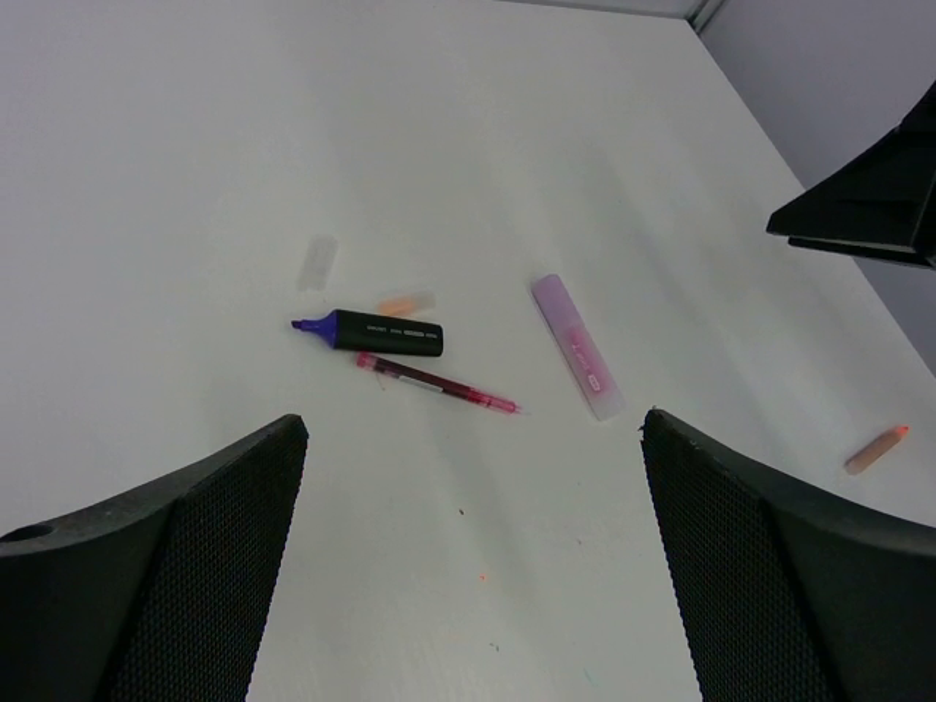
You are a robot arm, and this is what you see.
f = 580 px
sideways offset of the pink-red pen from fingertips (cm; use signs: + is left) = 6.7
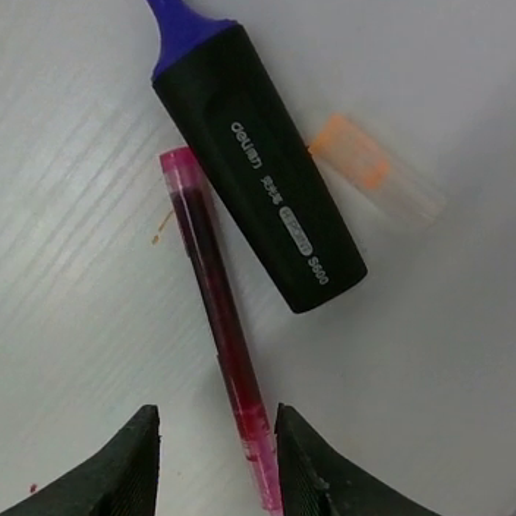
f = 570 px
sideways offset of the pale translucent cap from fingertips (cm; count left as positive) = -5.1
